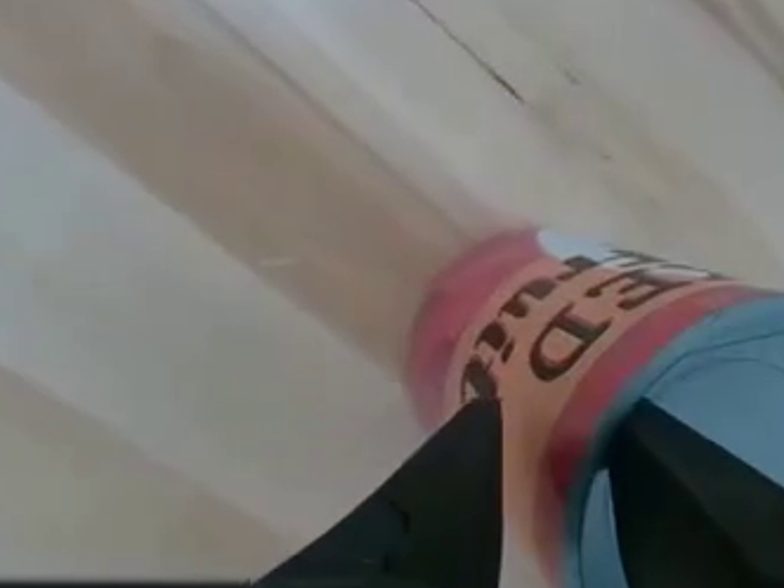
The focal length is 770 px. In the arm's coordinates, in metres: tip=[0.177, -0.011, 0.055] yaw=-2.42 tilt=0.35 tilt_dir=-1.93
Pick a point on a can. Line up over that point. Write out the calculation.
Can: pixel (575, 329)
Spot straight below the gripper: (559, 433)
Error right in the picture ~ 0.005 m
Error up in the picture ~ 0.014 m
Picture right, in the arm's axes = (cos(yaw), sin(yaw)) = (cos(-2.42), sin(-2.42)) = (-0.751, -0.661)
Picture up, in the arm's axes = (-sin(yaw), cos(yaw)) = (0.661, -0.751)
Move = error right * picture right + error up * picture up = 0.005 * (-0.751, -0.661) + 0.014 * (0.661, -0.751) = (0.005, -0.014) m
Target = tip + move = (0.177, -0.011) + (0.005, -0.014) = (0.182, -0.025) m
Length of the move = sqrt(0.005**2 + (-0.014)**2) = 0.015 m
Lined up before moving (within 0.02 m)? 0.015 < 0.02, so yes
